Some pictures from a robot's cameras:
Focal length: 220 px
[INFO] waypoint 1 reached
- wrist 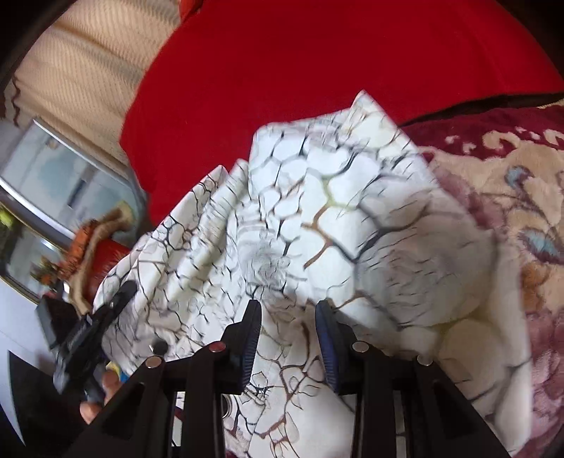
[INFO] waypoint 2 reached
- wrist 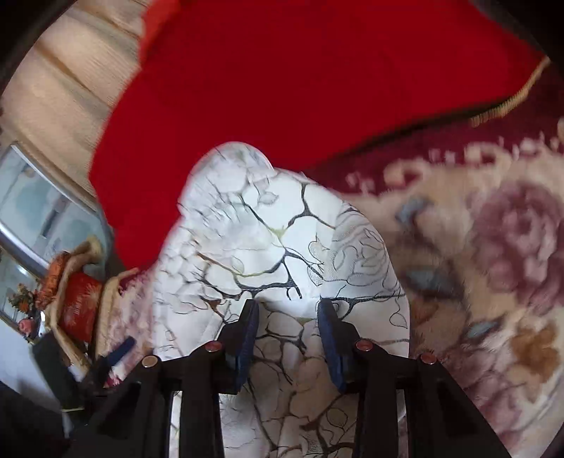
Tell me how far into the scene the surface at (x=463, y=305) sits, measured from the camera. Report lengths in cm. ~11.9 cm
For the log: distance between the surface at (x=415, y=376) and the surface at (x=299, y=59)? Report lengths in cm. ~37.2 cm
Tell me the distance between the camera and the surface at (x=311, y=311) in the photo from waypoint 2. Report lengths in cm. ~12.3 cm
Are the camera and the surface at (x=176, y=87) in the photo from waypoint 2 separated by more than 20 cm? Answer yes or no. Yes
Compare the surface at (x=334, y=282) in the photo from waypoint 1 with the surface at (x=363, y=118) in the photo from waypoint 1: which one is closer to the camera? The surface at (x=334, y=282) in the photo from waypoint 1
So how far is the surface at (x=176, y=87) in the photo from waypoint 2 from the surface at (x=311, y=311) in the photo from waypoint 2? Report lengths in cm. ~48.2 cm
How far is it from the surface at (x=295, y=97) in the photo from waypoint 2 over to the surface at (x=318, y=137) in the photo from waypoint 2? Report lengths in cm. ~7.1 cm
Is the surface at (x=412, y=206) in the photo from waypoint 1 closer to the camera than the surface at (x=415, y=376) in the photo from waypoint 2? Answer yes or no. No
